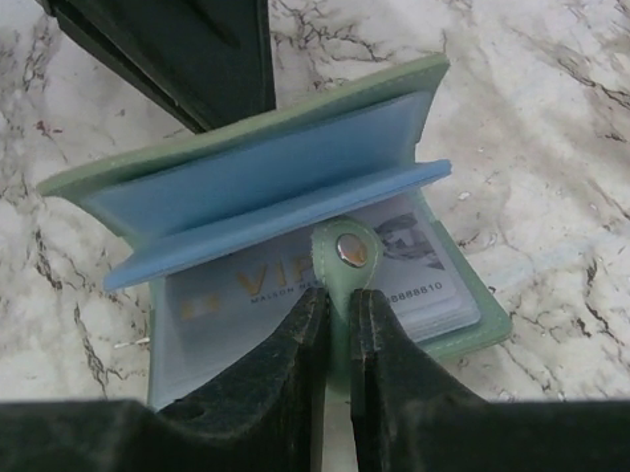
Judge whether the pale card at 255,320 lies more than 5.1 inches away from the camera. Yep.
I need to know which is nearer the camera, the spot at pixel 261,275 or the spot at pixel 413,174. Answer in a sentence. Between the spot at pixel 261,275 and the spot at pixel 413,174, the one closer to the camera is the spot at pixel 413,174.
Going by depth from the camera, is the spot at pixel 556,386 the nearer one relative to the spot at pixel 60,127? Yep.
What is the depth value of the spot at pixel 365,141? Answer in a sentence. The range from the camera to the spot at pixel 365,141 is 5.9 inches.
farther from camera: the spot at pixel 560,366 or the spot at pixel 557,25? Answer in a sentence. In this photo, of the spot at pixel 560,366 and the spot at pixel 557,25, the more distant one is the spot at pixel 557,25.
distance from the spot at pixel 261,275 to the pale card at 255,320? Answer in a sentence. Measured in 3D, the distance from the spot at pixel 261,275 to the pale card at 255,320 is 0.6 inches.
